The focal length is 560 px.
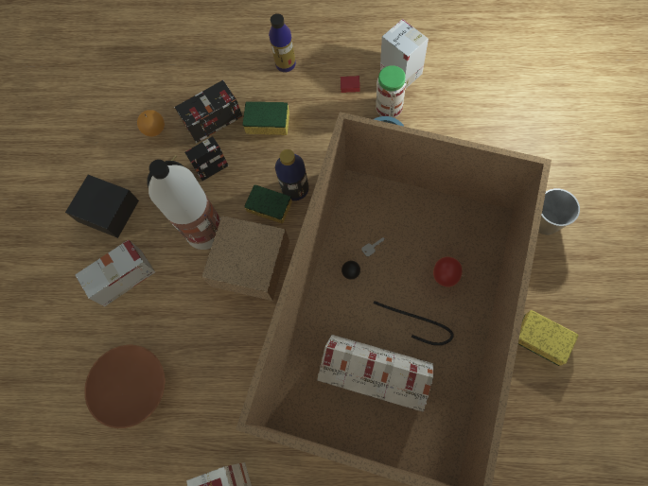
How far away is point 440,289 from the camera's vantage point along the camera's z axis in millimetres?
1171

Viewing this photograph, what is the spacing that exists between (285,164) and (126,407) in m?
0.578

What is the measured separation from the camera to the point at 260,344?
1.159m

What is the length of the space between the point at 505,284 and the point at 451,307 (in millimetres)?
126

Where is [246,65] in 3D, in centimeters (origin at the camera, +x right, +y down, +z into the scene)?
(-19.1, -43.8, 138.7)

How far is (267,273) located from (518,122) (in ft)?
2.221

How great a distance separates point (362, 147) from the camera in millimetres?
1157

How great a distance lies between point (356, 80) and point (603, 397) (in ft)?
2.826

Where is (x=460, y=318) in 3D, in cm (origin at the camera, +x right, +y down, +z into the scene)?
(27.8, 15.3, 115.0)

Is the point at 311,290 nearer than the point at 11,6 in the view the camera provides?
Yes

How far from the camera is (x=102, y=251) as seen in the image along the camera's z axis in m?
1.247

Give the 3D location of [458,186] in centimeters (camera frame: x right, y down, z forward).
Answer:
(28.6, -12.0, 119.4)

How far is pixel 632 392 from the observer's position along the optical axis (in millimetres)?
1086

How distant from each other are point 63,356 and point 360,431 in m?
0.630

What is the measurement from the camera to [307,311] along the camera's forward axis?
117.3 cm

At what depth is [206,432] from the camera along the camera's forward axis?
1.109 metres

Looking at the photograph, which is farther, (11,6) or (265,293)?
(11,6)

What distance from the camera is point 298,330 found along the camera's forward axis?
1.161 metres

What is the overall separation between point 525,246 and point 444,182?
263 millimetres

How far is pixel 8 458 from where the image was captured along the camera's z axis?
1116 millimetres
